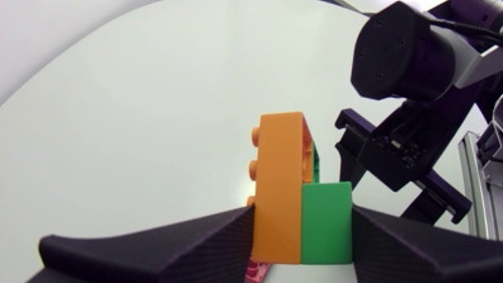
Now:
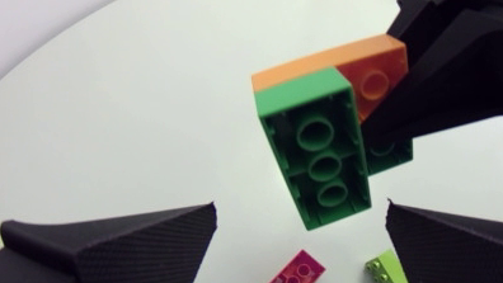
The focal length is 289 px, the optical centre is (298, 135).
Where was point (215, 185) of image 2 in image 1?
[172, 190]
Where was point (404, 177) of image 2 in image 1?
hidden
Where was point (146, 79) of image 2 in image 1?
[95, 118]
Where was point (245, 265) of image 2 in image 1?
hidden
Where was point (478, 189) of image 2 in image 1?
hidden
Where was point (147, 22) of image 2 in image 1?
[86, 71]
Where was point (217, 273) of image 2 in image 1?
hidden
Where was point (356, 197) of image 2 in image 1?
moved
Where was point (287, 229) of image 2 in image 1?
hidden
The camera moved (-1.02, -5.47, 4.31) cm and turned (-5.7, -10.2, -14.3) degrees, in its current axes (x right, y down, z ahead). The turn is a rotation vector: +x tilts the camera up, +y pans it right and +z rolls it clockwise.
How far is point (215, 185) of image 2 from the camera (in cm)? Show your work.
Match in image 1: (172, 190)
Lens distortion: too large to triangulate
Estimated depth ≈ 30.9 cm
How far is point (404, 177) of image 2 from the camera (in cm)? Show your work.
Match in image 1: hidden, so can't triangulate
Estimated depth ≈ 36.6 cm
